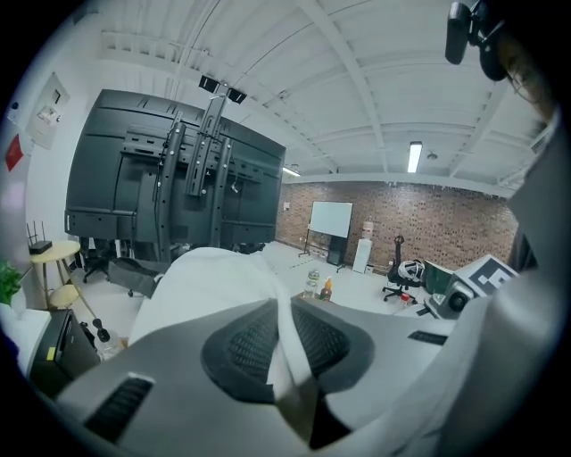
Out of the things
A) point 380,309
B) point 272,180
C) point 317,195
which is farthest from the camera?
point 317,195

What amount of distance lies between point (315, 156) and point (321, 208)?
148.2cm

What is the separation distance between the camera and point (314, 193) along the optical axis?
4.728 m

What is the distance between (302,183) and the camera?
16.692 feet

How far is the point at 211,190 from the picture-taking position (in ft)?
1.944

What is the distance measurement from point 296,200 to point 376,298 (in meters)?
4.183

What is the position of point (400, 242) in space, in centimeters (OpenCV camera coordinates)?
(194.5, 27.2, 187.2)

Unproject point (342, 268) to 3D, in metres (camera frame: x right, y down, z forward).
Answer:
(1.520, 1.134, 3.382)

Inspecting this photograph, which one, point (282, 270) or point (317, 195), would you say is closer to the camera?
point (282, 270)

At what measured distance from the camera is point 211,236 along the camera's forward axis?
1.796ft

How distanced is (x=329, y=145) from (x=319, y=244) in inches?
112.56

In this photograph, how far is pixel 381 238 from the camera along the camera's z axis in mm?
3151

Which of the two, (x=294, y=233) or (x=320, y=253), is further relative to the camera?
(x=294, y=233)

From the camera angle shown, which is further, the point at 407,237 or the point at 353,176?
the point at 353,176

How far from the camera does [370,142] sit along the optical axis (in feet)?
7.638

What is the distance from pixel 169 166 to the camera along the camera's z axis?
38.9 centimetres

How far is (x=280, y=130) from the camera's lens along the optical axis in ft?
7.784

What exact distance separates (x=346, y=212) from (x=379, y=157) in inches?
67.13

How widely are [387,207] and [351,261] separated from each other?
1.825m

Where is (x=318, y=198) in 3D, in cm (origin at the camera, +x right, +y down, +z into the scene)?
(116.3, -98.4, 459.2)

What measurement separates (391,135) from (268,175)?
108.57 inches

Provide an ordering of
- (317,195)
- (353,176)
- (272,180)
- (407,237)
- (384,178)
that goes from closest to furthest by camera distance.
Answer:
(272,180) → (407,237) → (384,178) → (353,176) → (317,195)

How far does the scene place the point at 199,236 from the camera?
0.569 m
